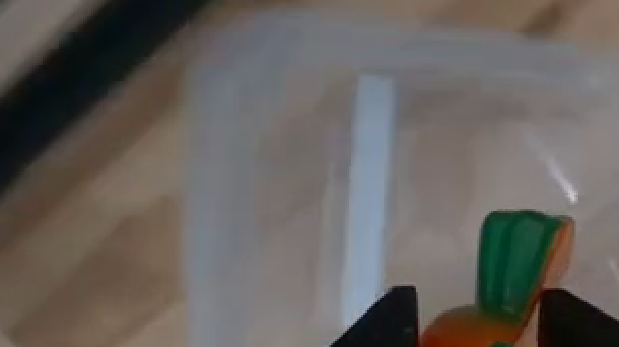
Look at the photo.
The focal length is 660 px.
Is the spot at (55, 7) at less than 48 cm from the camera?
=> Yes.
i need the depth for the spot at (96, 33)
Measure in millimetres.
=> 209 mm.
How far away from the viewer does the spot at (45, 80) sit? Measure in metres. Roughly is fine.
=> 0.22 m.
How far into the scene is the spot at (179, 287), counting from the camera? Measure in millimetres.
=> 250 mm.
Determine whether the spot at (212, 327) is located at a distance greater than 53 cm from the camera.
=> No.
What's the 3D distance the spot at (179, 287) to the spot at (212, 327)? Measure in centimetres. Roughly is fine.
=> 2 cm.
